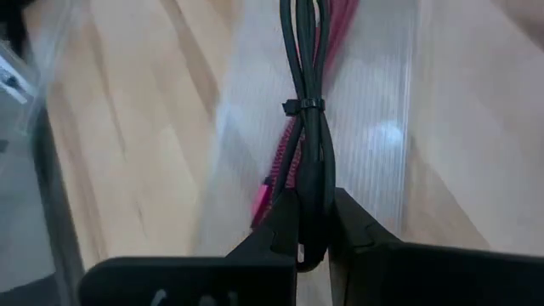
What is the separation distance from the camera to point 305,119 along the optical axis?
0.098 meters

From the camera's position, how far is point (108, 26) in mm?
227

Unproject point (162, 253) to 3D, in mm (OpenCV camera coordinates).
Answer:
(-71, 62, 171)

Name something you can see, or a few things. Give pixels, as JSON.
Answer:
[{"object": "dark maroon-black cable", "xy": [308, 127]}]

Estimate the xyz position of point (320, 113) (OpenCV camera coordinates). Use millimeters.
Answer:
(16, -15, 98)

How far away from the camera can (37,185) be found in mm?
205

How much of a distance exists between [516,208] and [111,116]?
26.1 cm

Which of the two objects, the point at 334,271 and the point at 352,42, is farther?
the point at 352,42

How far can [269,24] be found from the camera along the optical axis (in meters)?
0.193

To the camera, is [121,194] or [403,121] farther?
[121,194]

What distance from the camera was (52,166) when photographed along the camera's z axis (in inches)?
8.11

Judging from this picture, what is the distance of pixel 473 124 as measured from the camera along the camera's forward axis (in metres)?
0.150

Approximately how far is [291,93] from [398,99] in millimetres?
64

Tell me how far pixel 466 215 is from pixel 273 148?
0.365 ft

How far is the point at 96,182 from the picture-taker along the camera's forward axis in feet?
0.636

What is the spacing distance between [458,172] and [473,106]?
0.040 metres

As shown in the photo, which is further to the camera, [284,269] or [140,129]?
[140,129]

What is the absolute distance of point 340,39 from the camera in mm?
177
